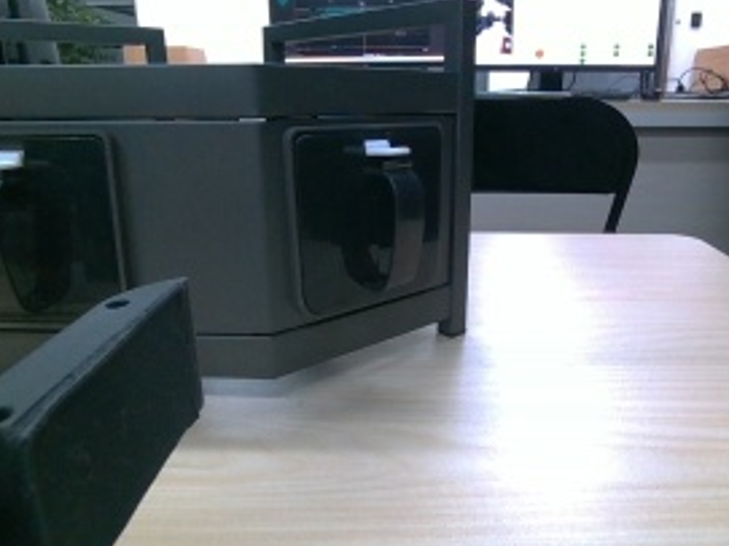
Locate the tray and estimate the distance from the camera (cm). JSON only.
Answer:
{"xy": [189, 106], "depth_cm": 17.9}

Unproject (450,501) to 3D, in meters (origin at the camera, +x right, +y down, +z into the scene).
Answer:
(0.023, 0.060, 0.152)

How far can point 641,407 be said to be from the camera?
19.5cm

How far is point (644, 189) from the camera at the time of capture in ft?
4.996

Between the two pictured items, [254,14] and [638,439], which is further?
[254,14]

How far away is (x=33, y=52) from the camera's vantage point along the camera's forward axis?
2.105 meters

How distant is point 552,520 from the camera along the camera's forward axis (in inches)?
5.63

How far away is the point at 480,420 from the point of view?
0.629 feet

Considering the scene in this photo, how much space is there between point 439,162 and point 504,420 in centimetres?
9.8

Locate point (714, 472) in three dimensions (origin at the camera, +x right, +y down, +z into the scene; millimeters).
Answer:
(100, 57, 158)

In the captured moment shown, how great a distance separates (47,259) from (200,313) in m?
0.050

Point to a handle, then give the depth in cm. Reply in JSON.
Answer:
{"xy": [388, 224], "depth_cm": 19.4}

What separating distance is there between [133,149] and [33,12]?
2.328 m

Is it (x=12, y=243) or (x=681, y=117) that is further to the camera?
(x=681, y=117)

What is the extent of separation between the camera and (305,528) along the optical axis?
0.476 ft

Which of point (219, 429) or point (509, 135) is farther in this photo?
point (509, 135)

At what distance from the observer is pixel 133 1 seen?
14.272 ft

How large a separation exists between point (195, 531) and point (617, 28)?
6.203ft

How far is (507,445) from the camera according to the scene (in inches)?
6.96
